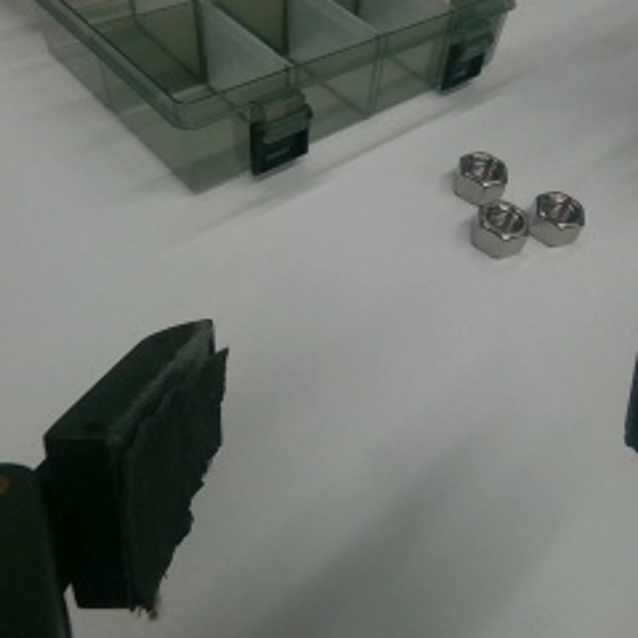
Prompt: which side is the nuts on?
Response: right

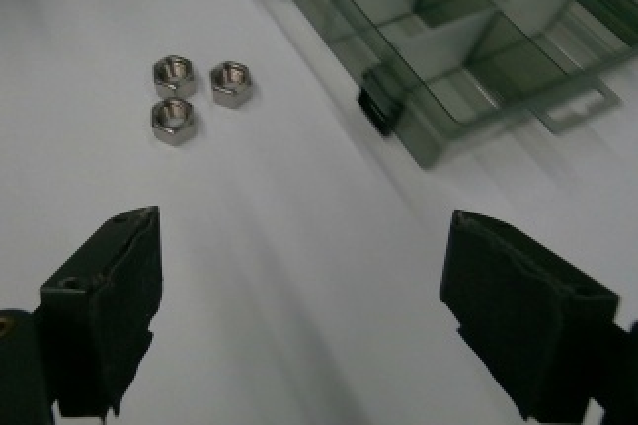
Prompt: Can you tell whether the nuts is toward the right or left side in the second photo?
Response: left

